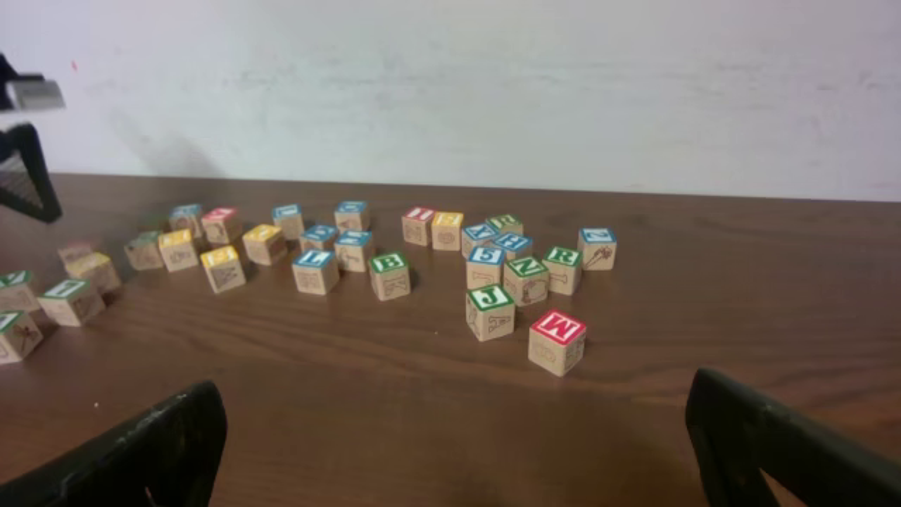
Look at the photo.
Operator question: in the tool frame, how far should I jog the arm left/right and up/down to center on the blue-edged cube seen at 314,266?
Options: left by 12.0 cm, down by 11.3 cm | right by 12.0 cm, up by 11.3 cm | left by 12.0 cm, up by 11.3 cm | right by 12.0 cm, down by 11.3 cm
left by 12.0 cm, down by 11.3 cm
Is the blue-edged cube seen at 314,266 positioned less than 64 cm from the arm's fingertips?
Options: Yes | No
Yes
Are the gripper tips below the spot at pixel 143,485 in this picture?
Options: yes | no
no
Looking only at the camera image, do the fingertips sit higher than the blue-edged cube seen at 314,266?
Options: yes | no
no
